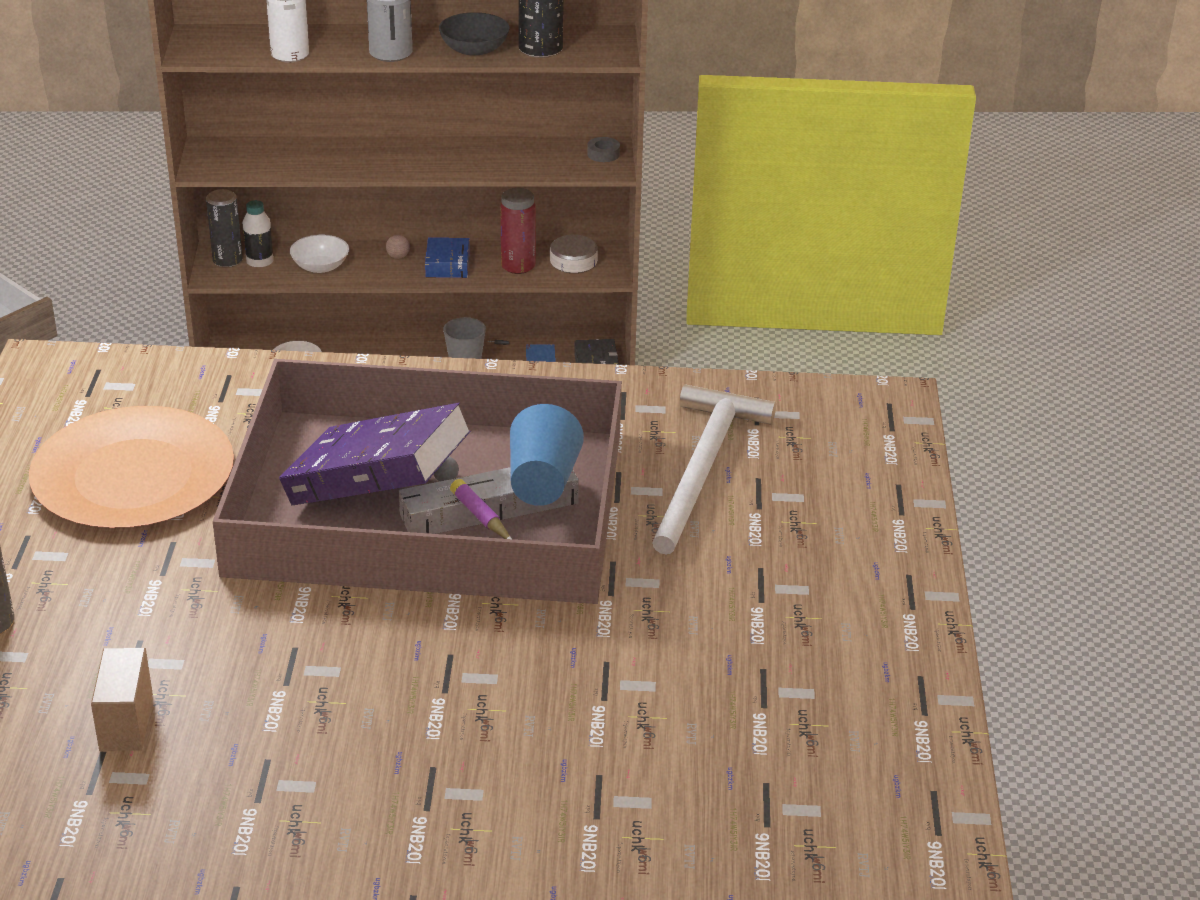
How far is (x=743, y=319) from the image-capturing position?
3.93m

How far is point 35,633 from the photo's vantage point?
2.09 meters

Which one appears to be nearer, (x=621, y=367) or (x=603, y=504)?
(x=603, y=504)

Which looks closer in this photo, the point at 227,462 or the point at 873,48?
the point at 227,462

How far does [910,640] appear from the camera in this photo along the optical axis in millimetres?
2103

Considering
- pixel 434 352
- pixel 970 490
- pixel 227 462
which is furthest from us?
pixel 434 352

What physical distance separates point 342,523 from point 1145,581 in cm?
163.6

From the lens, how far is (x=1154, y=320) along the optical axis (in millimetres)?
3996

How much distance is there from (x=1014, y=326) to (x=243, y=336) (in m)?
1.48

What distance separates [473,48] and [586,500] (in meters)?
1.32

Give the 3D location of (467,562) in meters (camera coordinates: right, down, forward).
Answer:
(-0.137, 0.116, 2.120)

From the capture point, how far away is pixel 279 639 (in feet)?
6.84

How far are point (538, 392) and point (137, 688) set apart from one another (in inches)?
24.52

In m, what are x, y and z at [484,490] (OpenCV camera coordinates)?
(-0.125, 0.044, 2.227)

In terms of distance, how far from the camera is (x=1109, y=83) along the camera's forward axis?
183.14 inches

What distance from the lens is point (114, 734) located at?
194.1cm

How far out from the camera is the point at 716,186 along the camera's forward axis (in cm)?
376.3
